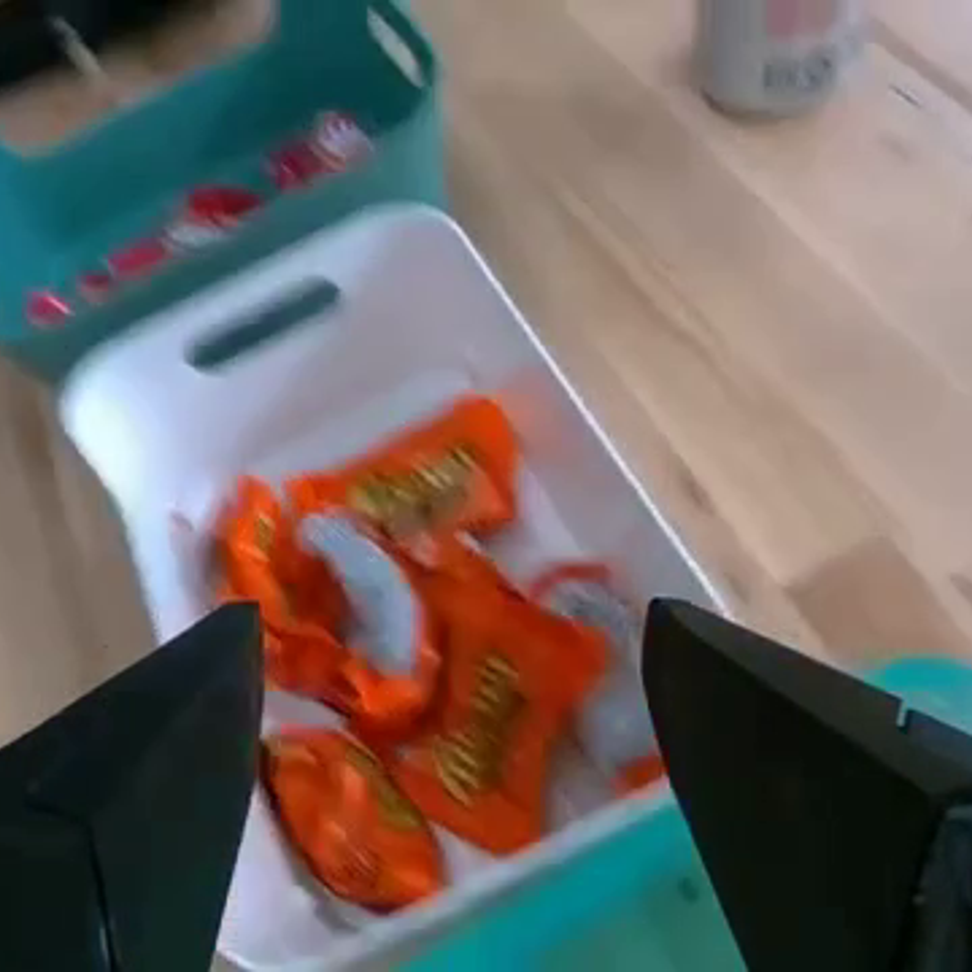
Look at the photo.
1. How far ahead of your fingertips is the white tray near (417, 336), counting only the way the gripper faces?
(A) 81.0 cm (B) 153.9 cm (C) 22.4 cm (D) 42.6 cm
C
